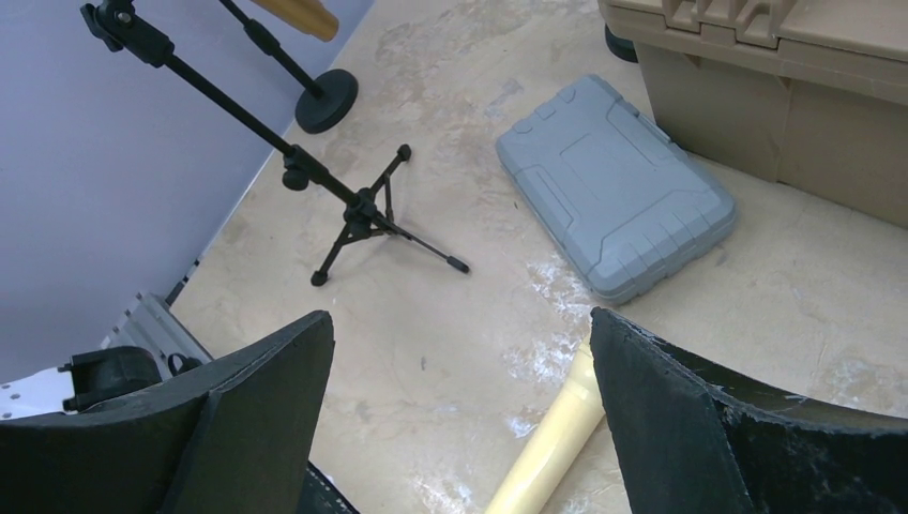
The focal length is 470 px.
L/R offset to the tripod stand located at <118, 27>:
Left 8.2 inches.
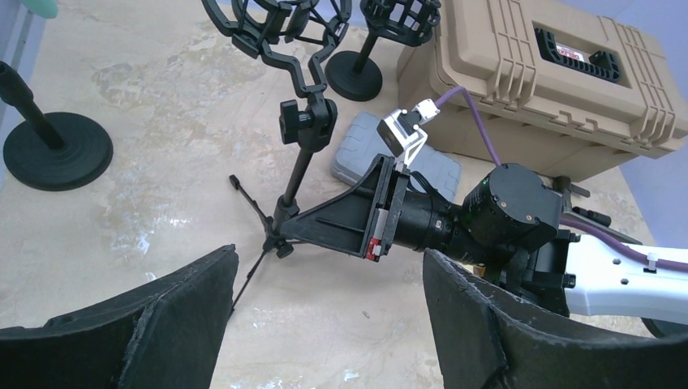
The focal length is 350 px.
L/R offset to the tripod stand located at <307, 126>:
Left 0.7 inches.
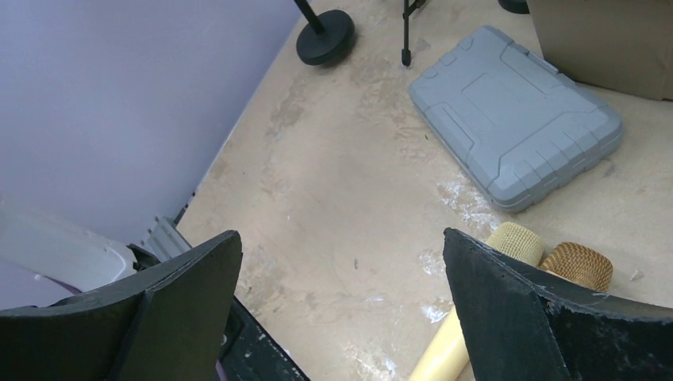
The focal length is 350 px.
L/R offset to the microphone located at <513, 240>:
Right 5.6 inches.
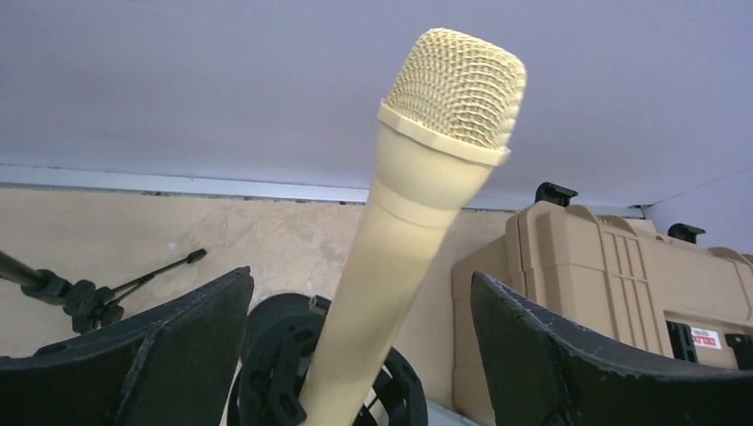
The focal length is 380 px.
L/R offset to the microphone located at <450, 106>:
Right 1.1 inches.
